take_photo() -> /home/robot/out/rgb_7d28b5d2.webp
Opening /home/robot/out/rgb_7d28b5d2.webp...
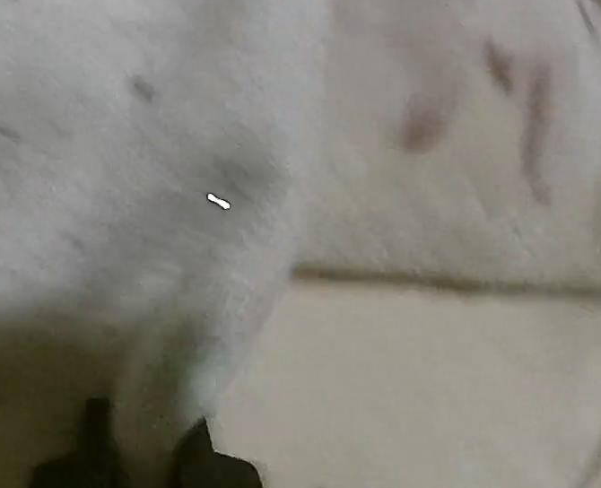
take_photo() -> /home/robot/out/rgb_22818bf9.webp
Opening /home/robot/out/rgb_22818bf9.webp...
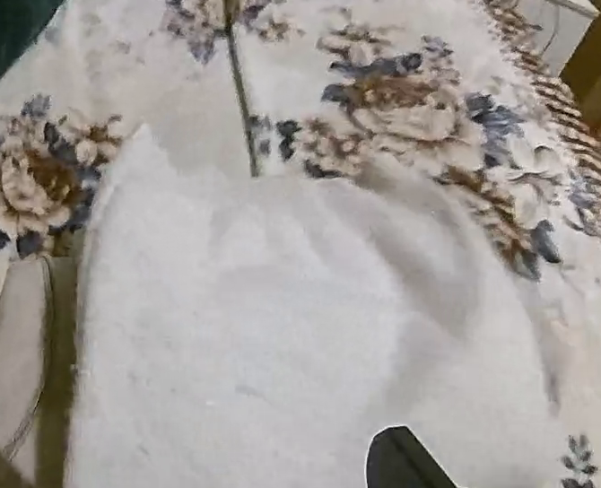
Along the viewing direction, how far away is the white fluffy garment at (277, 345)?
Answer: 23.6 cm.
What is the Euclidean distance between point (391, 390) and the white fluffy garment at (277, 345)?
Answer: 5.6 cm.
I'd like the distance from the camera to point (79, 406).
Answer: 18.8 cm.
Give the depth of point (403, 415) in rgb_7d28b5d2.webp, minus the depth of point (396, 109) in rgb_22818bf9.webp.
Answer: -51.6 cm.
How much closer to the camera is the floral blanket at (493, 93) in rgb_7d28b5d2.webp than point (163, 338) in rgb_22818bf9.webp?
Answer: 10.3 cm.
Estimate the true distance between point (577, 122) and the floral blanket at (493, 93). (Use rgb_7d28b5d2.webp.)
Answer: 2.8 cm.
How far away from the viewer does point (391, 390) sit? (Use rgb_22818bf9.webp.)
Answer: 24.0 cm.
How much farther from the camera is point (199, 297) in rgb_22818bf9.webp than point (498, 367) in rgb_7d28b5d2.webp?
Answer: 11.4 cm.
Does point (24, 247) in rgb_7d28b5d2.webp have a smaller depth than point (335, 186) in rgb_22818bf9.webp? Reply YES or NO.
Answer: YES.
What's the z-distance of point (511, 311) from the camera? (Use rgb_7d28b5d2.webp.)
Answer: 12.4 cm.
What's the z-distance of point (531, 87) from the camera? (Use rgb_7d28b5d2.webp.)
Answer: 11.6 cm.
